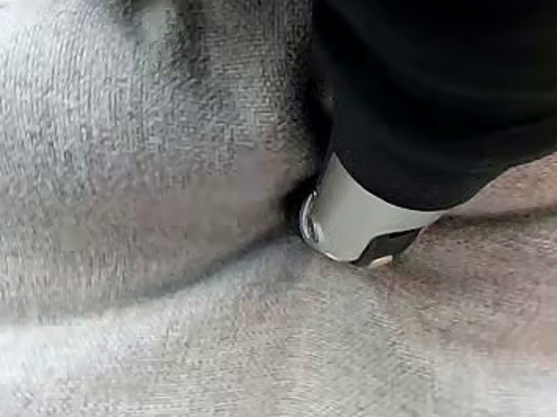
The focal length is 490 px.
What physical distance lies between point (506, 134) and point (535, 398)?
2.74 inches

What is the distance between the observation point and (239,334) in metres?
0.110

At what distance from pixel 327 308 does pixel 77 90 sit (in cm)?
6.8

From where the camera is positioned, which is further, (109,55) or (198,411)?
(198,411)

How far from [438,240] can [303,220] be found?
0.031 metres

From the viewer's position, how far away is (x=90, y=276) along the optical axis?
0.097 metres

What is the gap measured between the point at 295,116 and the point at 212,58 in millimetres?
16

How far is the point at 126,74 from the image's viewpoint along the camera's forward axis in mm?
77

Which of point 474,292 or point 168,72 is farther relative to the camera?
point 474,292

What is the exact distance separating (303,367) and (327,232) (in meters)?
0.038

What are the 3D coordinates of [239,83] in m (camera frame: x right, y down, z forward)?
(-0.006, -0.020, 0.077)

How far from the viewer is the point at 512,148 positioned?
0.069 meters

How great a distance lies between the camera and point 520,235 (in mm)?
101

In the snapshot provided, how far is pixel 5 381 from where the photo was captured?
0.105 m

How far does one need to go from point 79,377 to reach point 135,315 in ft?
0.058

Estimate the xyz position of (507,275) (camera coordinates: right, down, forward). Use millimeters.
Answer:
(46, 13, 104)

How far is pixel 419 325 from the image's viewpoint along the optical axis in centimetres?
11.1

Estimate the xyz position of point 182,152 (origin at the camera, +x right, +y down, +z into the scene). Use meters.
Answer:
(-0.015, -0.009, 0.077)

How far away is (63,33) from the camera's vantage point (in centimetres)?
7.9

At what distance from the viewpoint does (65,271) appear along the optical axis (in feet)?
0.310
